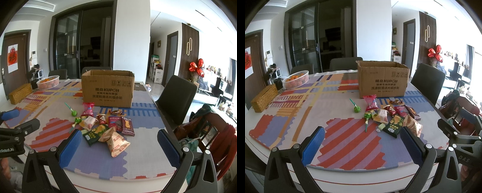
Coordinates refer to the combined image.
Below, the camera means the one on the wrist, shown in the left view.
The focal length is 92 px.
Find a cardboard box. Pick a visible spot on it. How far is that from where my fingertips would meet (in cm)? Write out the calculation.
Where the fingertips would meet: pixel (120, 127), depth ~ 12.9 cm
Cardboard box: pixel (107, 88), depth ~ 37.2 cm
Forward = object depth - fingertip depth = 37.2 - 12.9 = 24.3 cm
Right of the fingertips ~ -5.0 cm
Down from the fingertips ~ -9.0 cm
Straight-line distance = sqrt(forward**2 + right**2 + down**2) = sqrt(24.3**2 + (-5.0)**2 + (-9.0)**2) = 26.4 cm
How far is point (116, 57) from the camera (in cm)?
153.2
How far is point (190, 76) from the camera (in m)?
1.927
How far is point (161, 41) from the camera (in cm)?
290.8
